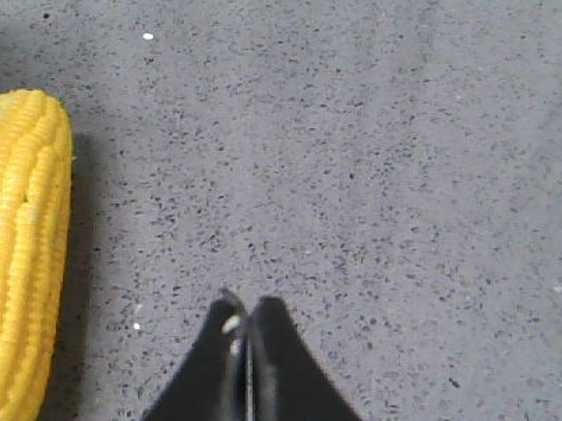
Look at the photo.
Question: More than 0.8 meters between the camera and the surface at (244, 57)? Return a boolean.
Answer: false

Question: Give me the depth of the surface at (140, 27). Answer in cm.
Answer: I'd say 40 centimeters.

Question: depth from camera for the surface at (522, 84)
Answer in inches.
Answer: I'd estimate 14 inches.

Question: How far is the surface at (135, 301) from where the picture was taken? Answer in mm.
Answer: Roughly 272 millimeters from the viewpoint.

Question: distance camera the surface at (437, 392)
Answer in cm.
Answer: 25 centimeters or so.

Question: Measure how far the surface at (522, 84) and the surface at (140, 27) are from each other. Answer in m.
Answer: It comes to 0.22 meters.

